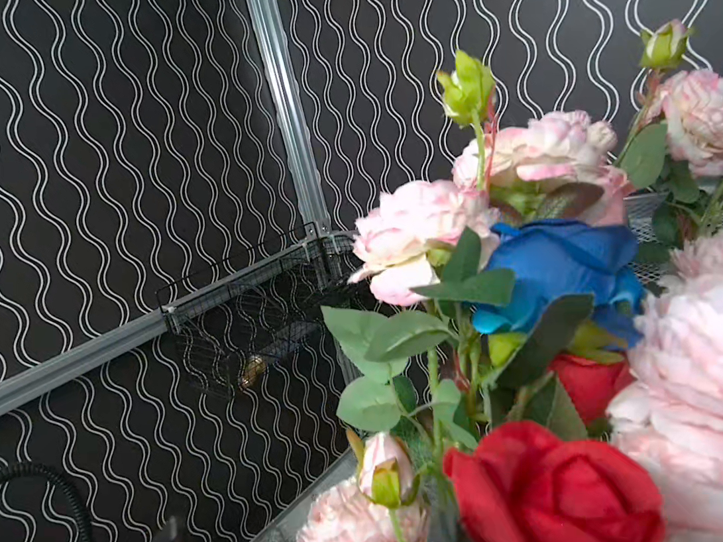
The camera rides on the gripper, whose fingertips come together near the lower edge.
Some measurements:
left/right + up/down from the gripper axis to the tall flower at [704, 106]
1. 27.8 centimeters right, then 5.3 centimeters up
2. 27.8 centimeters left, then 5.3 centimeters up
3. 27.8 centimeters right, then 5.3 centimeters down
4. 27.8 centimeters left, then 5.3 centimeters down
1
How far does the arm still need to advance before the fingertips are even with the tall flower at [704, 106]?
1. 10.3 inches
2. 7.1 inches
1
